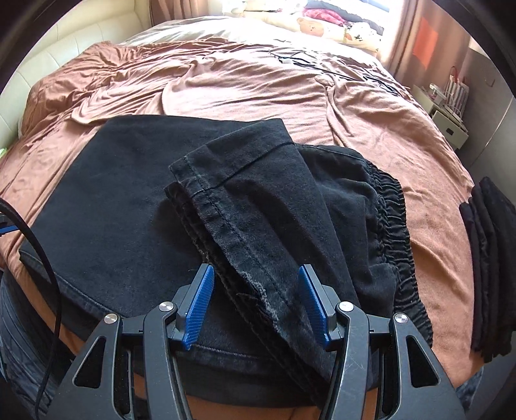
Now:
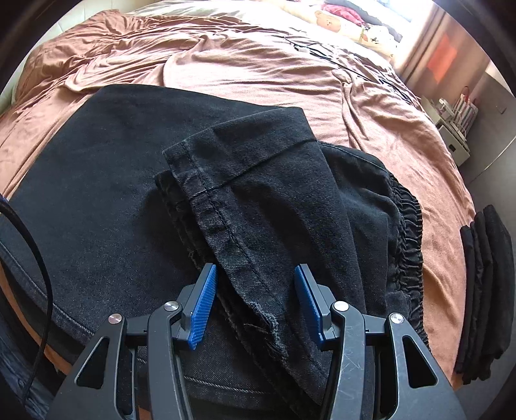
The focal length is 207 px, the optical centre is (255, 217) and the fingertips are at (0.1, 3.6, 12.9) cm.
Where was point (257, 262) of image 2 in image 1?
[248, 240]
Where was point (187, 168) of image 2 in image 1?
[188, 176]
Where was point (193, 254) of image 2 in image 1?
[196, 240]
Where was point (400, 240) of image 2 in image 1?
[380, 217]
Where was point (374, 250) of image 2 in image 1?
[352, 226]
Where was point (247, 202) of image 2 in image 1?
[238, 196]
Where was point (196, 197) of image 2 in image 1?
[196, 195]
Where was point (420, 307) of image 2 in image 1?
[413, 279]
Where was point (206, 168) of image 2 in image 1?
[203, 174]
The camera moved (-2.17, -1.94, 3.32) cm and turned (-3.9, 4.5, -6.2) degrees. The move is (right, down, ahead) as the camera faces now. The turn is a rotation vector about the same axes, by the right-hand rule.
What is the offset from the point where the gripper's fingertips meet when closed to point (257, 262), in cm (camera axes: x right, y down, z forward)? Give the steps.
Same point in image 1: (248, 240)
Lens distortion: small
Without the rotation = (248, 240) rotated by (3.9, -4.5, 6.2) degrees = (230, 224)
Shift in y = 224 - 262 = -38 px
Pixels from centre = 224 - 217 = 7 px
Depth = (focal length · move down - pixels from centre · move ahead) / shift = (207 · (-1.94) - 7 · 3.32) / (-38) = (-401.58 - 23.24) / (-38) = -424.82 / (-38) = 11.2 cm
Right of the camera = (x - centre x) · depth / focal length = (257 - 255) · 11.2 / 207 = 0.1 cm
Down from the camera = (y - centre y) · depth / focal length = (262 - 217) · 11.2 / 207 = 2.4 cm
From the fingertips = (right, down, depth) - fingertips = (0.1, 2.4, 11.2) - (0.1, 3.6, 12.9) = (0.0, -1.2, -1.7) cm
Is that point where the fingertips would close? maybe
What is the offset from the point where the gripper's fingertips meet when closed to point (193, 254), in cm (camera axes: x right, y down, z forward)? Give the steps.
Same point in image 1: (196, 240)
Lens distortion: small
Without the rotation = (196, 240) rotated by (3.9, -4.5, 6.2) degrees = (177, 219)
Shift in y = 219 - 254 = -35 px
Pixels from centre = 219 - 217 = 2 px
Depth = (focal length · move down - pixels from centre · move ahead) / shift = (207 · (-1.94) - 2 · 3.32) / (-35) = (-401.58 - 6.64) / (-35) = -408.22 / (-35) = 11.7 cm
Right of the camera = (x - centre x) · depth / focal length = (193 - 255) · 11.7 / 207 = -3.5 cm
Down from the camera = (y - centre y) · depth / focal length = (254 - 217) · 11.7 / 207 = 2.1 cm
From the fingertips = (right, down, depth) - fingertips = (-3.5, 2.1, 11.7) - (0.1, 3.6, 12.9) = (-3.6, -1.5, -1.2) cm
Is that point where the fingertips would close? maybe
